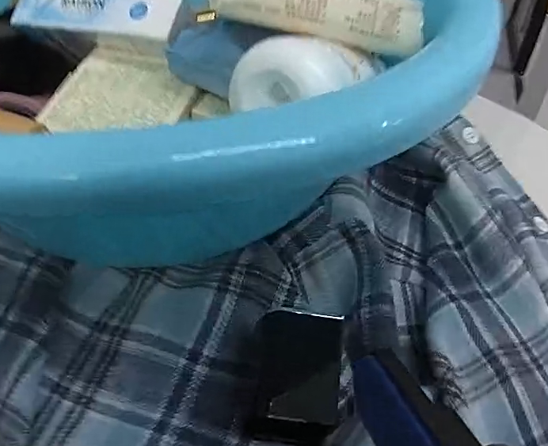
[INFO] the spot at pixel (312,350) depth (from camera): 0.159m
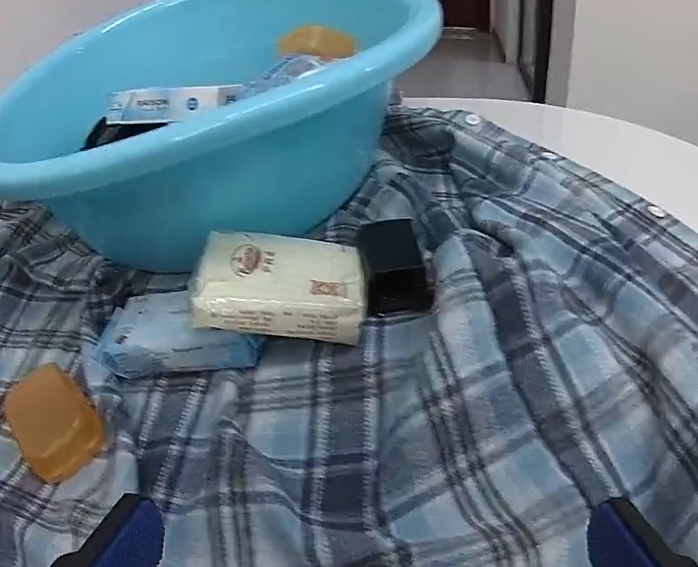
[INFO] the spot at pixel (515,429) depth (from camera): 0.185m
